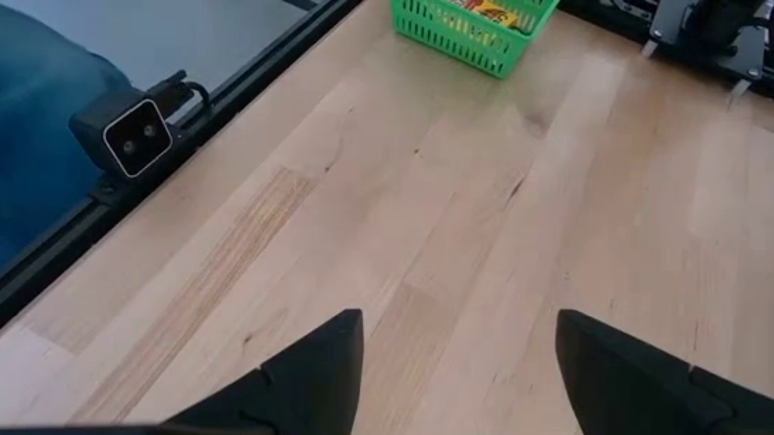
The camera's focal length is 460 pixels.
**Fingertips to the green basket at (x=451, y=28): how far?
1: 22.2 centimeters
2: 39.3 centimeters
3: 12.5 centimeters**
2

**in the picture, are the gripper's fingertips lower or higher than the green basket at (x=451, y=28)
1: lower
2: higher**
1

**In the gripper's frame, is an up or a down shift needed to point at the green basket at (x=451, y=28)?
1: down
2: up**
2

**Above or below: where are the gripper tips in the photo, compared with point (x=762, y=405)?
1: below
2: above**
2

